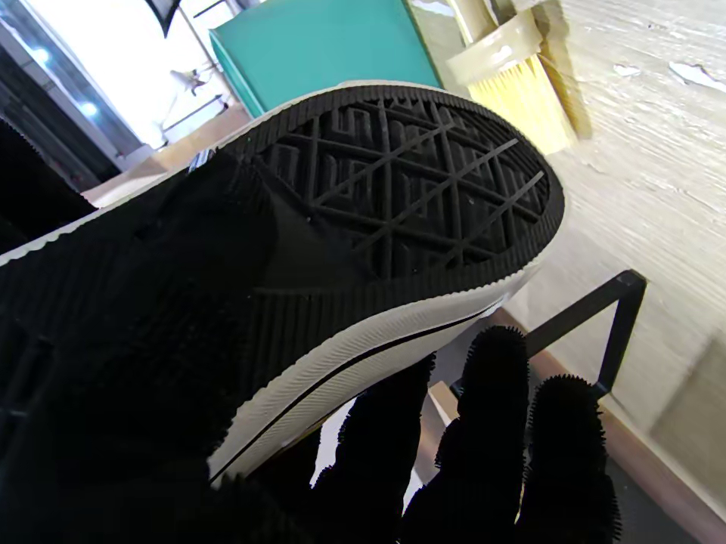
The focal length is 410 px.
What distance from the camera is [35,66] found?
2.75 m

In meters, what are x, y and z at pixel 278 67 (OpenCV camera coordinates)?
(-0.066, -0.158, 0.323)

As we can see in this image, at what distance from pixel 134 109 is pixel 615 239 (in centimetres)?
328.5

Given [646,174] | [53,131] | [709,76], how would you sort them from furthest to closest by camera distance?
[53,131], [646,174], [709,76]

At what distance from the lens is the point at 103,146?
288.6cm

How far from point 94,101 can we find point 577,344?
347.8 cm

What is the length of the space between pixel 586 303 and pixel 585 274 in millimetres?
70

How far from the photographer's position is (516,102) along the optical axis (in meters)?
0.29

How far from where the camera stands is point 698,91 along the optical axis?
0.630ft

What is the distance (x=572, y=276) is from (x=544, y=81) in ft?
0.56

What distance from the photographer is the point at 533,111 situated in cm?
28.7

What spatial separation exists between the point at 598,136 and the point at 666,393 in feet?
0.70

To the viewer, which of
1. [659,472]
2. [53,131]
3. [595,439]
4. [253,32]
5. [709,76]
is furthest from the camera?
[53,131]

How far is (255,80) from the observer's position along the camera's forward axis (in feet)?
1.05

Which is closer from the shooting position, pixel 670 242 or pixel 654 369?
pixel 670 242

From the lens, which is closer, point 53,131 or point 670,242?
point 670,242

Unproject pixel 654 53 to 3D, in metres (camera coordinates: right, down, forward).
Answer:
(0.132, -0.099, 0.199)

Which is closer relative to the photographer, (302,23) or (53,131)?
(302,23)

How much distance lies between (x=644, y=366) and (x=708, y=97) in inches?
8.90

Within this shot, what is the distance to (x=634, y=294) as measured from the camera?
0.985 feet

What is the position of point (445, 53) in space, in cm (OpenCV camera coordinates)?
(6.7, -17.8, 34.9)

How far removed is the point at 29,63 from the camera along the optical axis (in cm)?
273.8

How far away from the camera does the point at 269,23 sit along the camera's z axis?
0.31 meters
